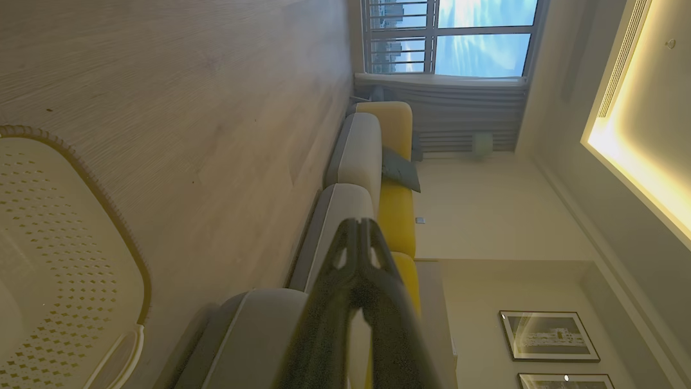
farther item, point (x=386, y=74) vs point (x=563, y=221): point (x=386, y=74)
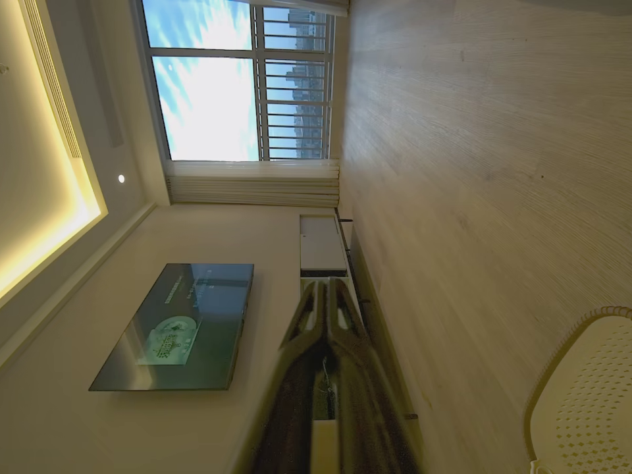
farther item, point (x=334, y=51) vs point (x=415, y=271): point (x=334, y=51)
